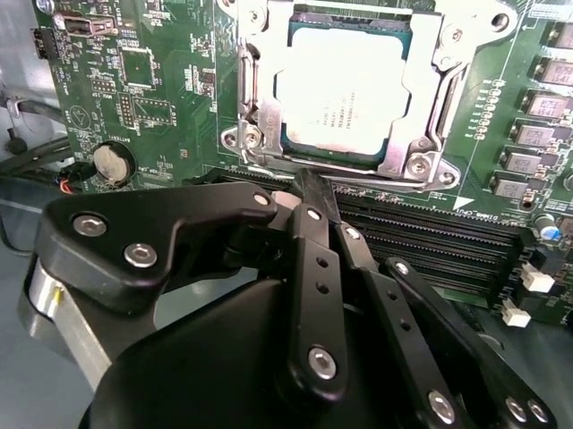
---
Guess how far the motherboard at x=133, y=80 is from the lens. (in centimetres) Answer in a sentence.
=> I'd say 16.2 centimeters.
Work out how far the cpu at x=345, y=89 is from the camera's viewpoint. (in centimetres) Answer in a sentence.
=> The cpu at x=345, y=89 sits about 13.0 centimeters away.
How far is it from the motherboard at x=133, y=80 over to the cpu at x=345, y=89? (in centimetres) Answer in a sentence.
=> It's about 9.8 centimeters.
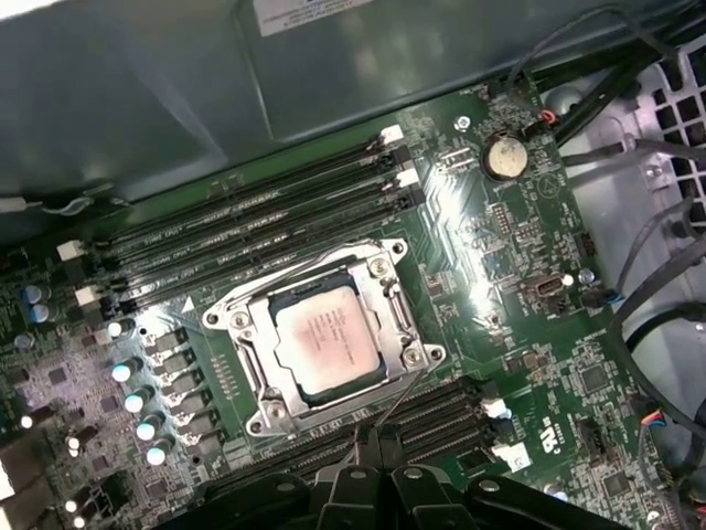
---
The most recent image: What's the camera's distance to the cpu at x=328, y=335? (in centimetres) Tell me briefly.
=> 20.4 centimeters.
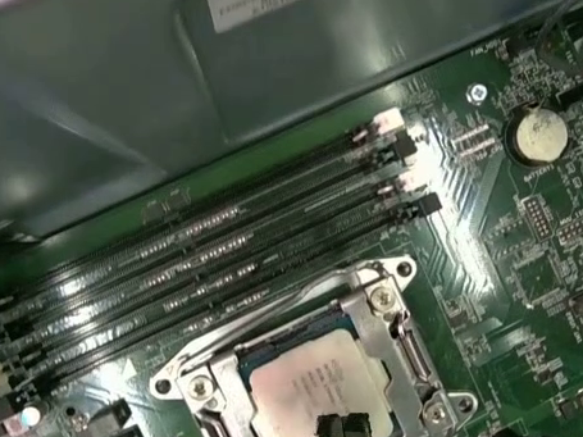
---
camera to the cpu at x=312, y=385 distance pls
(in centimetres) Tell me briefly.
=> 17.2 centimeters, roughly.
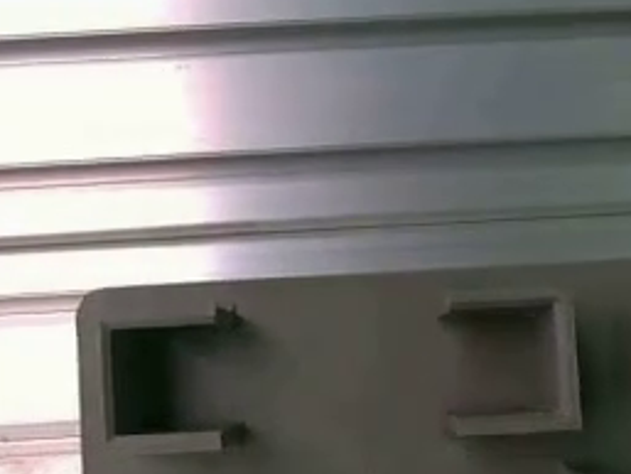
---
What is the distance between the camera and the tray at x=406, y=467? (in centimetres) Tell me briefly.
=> Estimated at 28.3 centimeters.
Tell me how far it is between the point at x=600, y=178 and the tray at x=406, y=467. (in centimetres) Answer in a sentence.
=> My estimate is 10.7 centimeters.
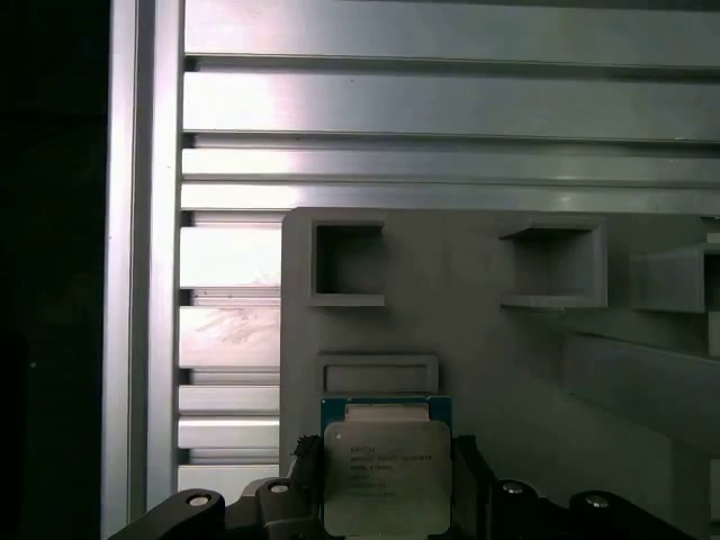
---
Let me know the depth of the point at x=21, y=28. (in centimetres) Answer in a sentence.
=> I'd estimate 103.4 centimeters.
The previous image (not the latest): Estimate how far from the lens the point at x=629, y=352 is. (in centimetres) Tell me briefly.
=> Maybe 28.6 centimeters.
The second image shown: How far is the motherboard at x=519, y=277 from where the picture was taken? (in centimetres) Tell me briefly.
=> Maybe 22.2 centimeters.
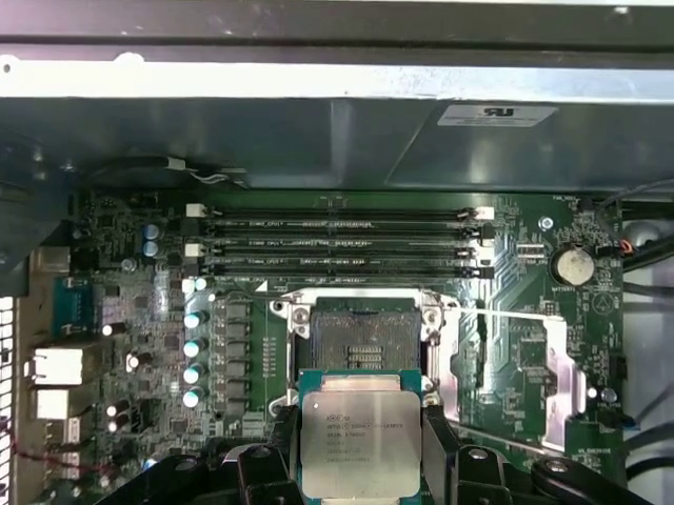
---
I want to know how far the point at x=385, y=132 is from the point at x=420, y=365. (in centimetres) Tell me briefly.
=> About 13.6 centimeters, straight-line.
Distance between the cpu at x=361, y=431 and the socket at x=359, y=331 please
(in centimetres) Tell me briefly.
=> roughly 7.9 centimeters
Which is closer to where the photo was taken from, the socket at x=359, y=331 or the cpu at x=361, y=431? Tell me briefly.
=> The cpu, I think.
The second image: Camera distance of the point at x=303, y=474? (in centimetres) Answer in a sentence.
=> I'd estimate 20.8 centimeters.
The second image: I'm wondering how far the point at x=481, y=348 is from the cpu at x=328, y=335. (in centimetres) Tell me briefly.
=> Just about 7.9 centimeters.
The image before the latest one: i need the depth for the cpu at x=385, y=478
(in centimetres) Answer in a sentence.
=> The depth is 14.7 centimeters.
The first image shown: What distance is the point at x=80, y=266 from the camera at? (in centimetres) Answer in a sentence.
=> It's about 6.8 centimeters away.
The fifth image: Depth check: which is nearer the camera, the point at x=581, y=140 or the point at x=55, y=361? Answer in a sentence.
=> Pretty sure it's the point at x=581, y=140.
